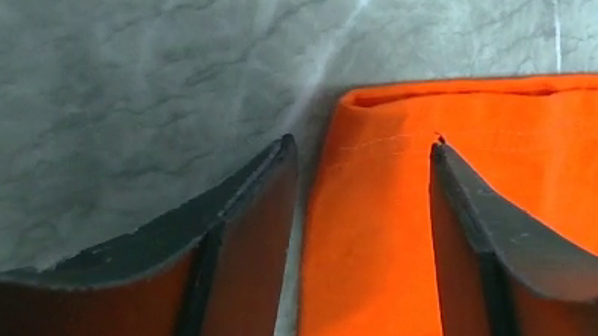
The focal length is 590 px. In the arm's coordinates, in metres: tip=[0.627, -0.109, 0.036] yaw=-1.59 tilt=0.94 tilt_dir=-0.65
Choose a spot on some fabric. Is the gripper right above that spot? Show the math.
Fabric: at (556, 140)
Going straight down, the gripper lands at: (331, 143)
Offset right in the picture ≈ 0.096 m
Offset up in the picture ≈ -0.014 m
Picture right, in the arm's axes = (cos(yaw), sin(yaw)) = (cos(-1.59), sin(-1.59)) = (-0.019, -1.000)
Picture up, in the arm's axes = (-sin(yaw), cos(yaw)) = (1.000, -0.019)
Move = offset right × picture right + offset up × picture up = 0.096 × (-0.019, -1.000) + (-0.014) × (1.000, -0.019) = (-0.016, -0.096) m
New position = tip + move = (0.627, -0.109) + (-0.016, -0.096) = (0.611, -0.205) m
Length of the move = √((-0.016)² + (-0.096)²) = 0.097 m
Lined up (within 0.02 m)? 0.097 ≥ 0.02, so no
